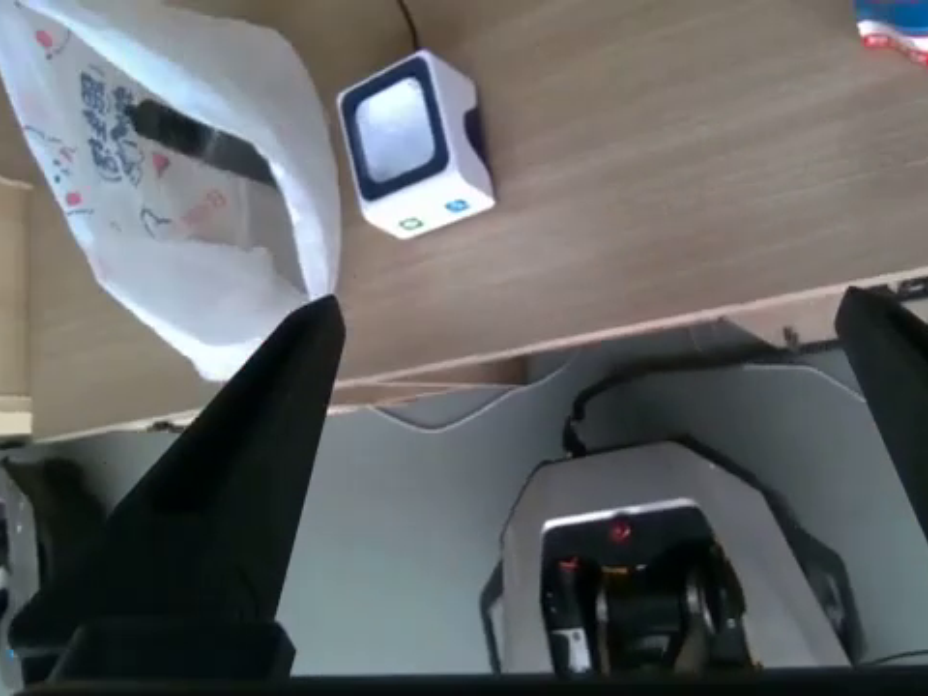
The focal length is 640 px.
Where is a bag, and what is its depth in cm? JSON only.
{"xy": [211, 261], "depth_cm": 56.3}
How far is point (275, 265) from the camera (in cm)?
61.3
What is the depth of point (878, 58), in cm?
39.7
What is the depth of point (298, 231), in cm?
49.9
